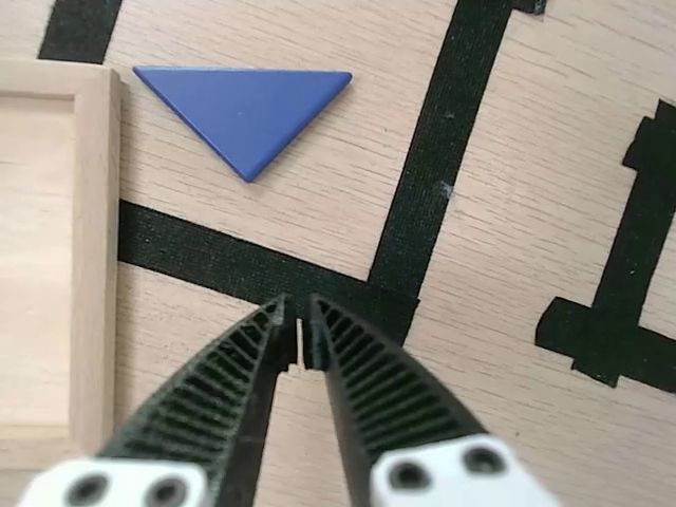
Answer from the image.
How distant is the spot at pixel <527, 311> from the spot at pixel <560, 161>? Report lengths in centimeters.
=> 5.3
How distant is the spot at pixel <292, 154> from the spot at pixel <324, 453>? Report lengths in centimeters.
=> 10.1
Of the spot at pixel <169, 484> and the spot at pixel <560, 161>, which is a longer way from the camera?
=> spot at pixel <560, 161>
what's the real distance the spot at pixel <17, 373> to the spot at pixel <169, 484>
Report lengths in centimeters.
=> 10.7
